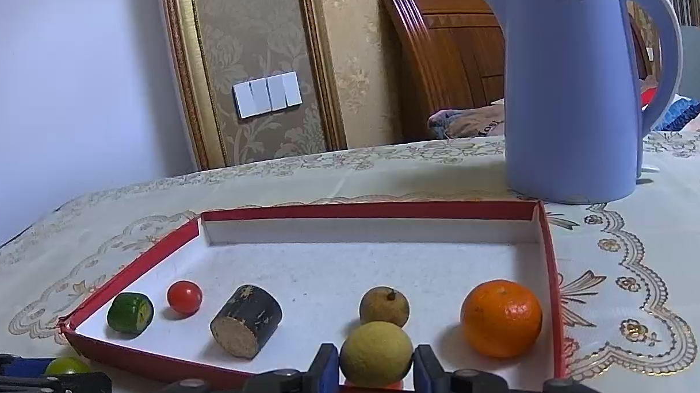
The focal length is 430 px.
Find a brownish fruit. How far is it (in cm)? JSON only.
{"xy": [382, 303], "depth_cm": 24.1}
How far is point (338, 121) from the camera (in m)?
1.157
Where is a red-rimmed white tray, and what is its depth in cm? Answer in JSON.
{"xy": [318, 257], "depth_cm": 35.3}
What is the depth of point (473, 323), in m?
0.217
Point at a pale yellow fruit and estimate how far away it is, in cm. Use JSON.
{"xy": [376, 355], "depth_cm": 13.8}
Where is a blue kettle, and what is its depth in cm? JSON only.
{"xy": [577, 127], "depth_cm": 36.2}
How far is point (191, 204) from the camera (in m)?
0.564
